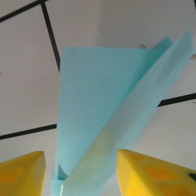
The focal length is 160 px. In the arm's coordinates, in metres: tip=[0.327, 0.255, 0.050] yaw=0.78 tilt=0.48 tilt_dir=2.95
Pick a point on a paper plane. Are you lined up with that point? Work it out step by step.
Paper plane: pixel (110, 105)
Going straight down, the gripper lands at: (92, 140)
Gap right in the picture ≈ 0.013 m
Gap up in the picture ≈ 0.026 m
Picture right, in the arm's axes = (cos(yaw), sin(yaw)) = (cos(0.78), sin(0.78)) = (0.711, 0.703)
Picture up, in the arm's axes = (-sin(yaw), cos(yaw)) = (-0.703, 0.711)
Move = gap right · picture right + gap up · picture up = 0.013 · (0.711, 0.703) + 0.026 · (-0.703, 0.711) = (-0.009, 0.028) m
New position = tip + move = (0.327, 0.255) + (-0.009, 0.028) = (0.318, 0.283) m
Distance to move = √((-0.009)² + 0.028²) = 0.029 m
Lined up (within 0.02 m)? 0.029 ≥ 0.02, so no
